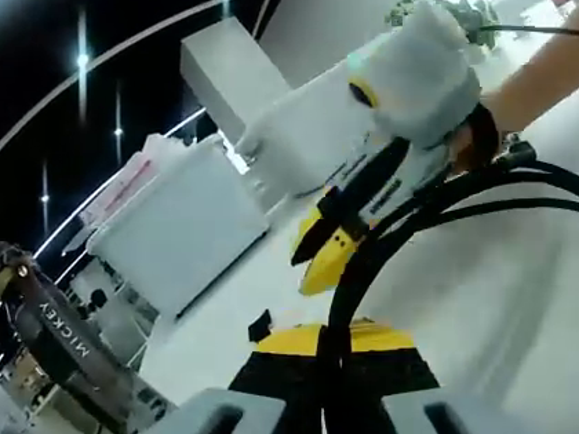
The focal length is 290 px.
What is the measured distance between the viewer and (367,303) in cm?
22.0

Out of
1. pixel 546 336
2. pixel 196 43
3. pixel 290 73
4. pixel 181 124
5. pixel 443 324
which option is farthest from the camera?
pixel 181 124

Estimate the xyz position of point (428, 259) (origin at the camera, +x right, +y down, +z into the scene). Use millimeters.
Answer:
(105, 35, 205)

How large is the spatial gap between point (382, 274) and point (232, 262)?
1.715 feet

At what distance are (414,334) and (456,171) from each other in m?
0.12

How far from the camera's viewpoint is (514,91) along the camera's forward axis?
0.536 ft

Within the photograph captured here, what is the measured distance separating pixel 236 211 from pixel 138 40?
2.81 metres

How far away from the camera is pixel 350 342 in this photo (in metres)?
0.09

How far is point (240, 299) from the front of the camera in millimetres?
456

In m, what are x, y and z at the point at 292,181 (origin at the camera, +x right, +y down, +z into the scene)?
(0.009, -0.099, 0.804)

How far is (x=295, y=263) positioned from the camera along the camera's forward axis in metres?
0.23

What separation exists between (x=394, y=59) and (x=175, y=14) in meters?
3.23

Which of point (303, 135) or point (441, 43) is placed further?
point (303, 135)

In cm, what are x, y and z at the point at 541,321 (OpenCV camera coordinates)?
(11.4, 5.6, 9.2)

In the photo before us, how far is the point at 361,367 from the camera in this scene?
7.4cm

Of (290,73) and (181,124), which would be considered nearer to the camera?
(290,73)

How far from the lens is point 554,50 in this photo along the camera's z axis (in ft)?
0.43

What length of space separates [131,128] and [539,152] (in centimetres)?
485.4

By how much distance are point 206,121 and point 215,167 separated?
4943 mm

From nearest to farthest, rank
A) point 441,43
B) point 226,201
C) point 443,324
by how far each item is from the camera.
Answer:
point 441,43
point 443,324
point 226,201

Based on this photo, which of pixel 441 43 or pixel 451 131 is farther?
pixel 451 131

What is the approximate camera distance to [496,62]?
1.701ft

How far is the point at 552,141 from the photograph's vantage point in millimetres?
171
